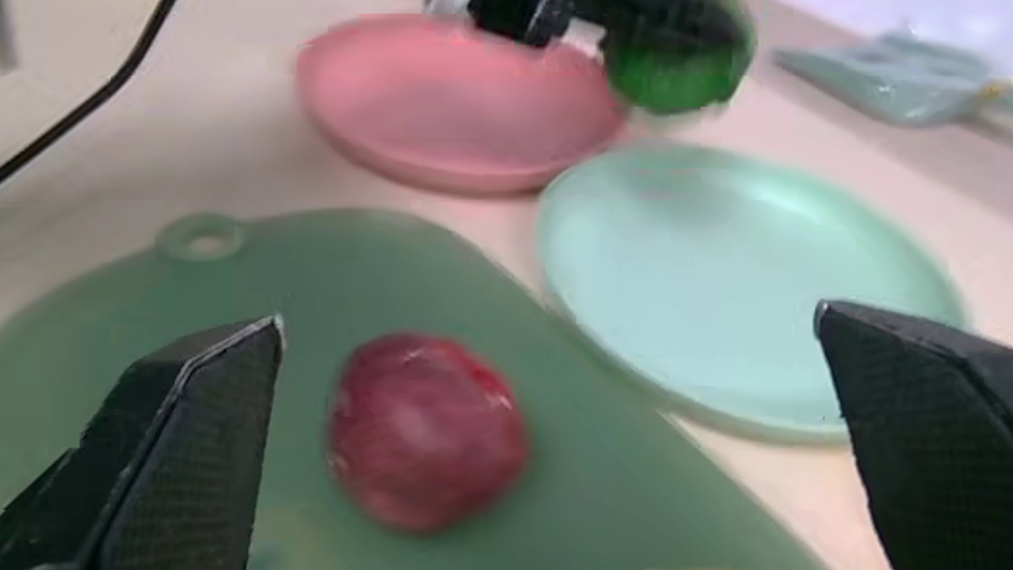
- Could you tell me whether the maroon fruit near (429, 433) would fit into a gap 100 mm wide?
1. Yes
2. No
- 1
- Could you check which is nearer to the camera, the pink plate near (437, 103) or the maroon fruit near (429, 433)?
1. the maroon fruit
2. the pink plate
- 1
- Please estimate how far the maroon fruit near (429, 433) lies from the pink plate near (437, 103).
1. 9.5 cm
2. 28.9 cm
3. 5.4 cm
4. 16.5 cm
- 2
